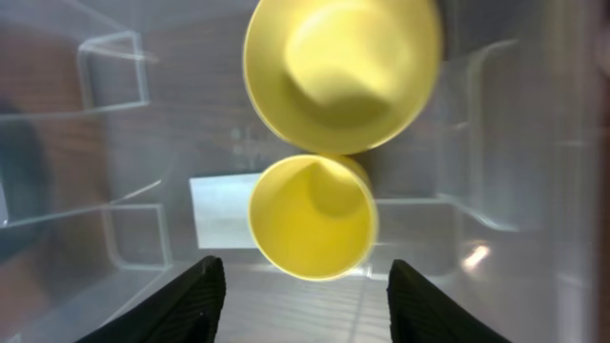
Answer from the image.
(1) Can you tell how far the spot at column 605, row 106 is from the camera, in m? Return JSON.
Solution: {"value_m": 0.210}
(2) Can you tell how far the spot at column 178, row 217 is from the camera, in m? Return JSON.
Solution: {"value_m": 0.314}
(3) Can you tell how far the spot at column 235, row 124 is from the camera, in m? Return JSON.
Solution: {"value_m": 0.279}
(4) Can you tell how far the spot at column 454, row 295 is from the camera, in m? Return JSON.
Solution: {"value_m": 0.254}
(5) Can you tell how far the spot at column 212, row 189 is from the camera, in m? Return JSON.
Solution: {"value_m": 0.298}
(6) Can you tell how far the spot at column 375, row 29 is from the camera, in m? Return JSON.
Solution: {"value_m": 0.220}
